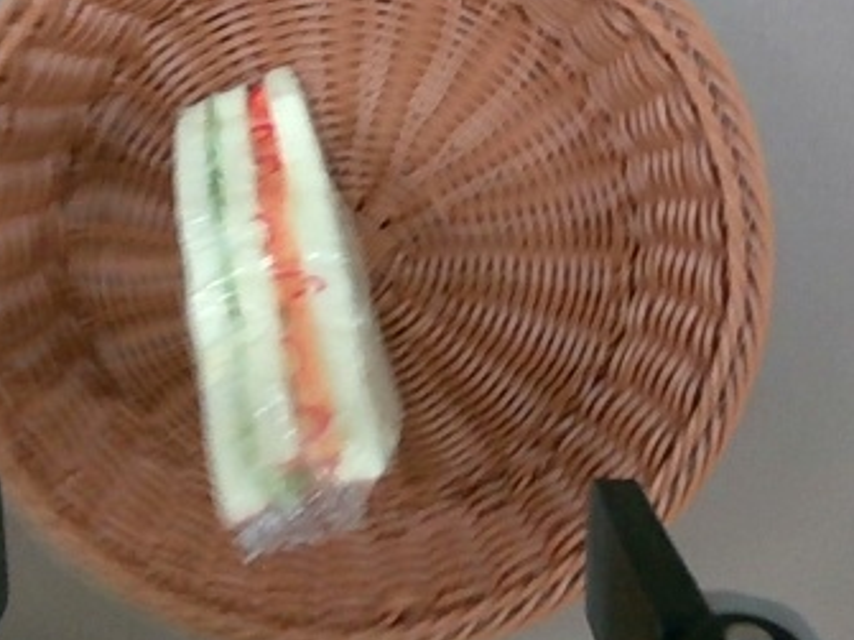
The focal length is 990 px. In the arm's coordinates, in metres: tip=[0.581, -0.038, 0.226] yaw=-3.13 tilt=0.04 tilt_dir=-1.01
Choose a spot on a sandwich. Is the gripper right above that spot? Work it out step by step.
Sandwich: at (284, 304)
Where the gripper would land: (343, 290)
Error right in the picture ≈ -0.017 m
Error up in the picture ≈ -0.004 m
Picture right, in the arm's axes = (cos(yaw), sin(yaw)) = (cos(-3.13), sin(-3.13)) = (-1.000, -0.012)
Picture up, in the arm's axes = (-sin(yaw), cos(yaw)) = (0.012, -1.000)
Move = error right * picture right + error up * picture up = -0.017 * (-1.000, -0.012) + (-0.004) * (0.012, -1.000) = (0.017, 0.004) m
New position = tip + move = (0.581, -0.038) + (0.017, 0.004) = (0.598, -0.034) m
Distance to move = sqrt(0.017^2 + 0.004^2) = 0.017 m
Lined up (within 0.02 m)? 0.017 < 0.02, so yes
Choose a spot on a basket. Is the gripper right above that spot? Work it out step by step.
Basket: at (574, 189)
Where the gripper would land: (343, 290)
Error right in the picture ≈ 0.083 m
Error up in the picture ≈ 0.019 m
Picture right, in the arm's axes = (cos(yaw), sin(yaw)) = (cos(-3.13), sin(-3.13)) = (-1.000, -0.012)
Picture up, in the arm's axes = (-sin(yaw), cos(yaw)) = (0.012, -1.000)
Move = error right * picture right + error up * picture up = 0.083 * (-1.000, -0.012) + 0.019 * (0.012, -1.000) = (-0.083, -0.020) m
New position = tip + move = (0.581, -0.038) + (-0.083, -0.020) = (0.498, -0.058) m
Distance to move = sqrt((-0.083)^2 + (-0.020)^2) = 0.085 m
Lined up (within 0.02 m)? 0.085 >= 0.02, so no
